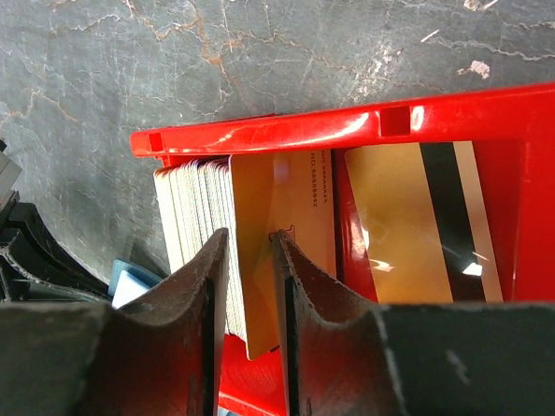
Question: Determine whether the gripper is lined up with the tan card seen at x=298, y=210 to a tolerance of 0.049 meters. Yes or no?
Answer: Yes.

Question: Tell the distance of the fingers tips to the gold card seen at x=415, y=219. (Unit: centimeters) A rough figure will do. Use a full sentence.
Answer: From the end effector fingertips to the gold card seen at x=415, y=219 it is 7 centimeters.

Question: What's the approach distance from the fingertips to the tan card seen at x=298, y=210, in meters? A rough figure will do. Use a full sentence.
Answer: The approach depth from the fingertips to the tan card seen at x=298, y=210 is about 0.01 meters.

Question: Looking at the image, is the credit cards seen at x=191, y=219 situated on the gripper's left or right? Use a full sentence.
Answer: With the gripper as reference, the credit cards seen at x=191, y=219 sits to the left.

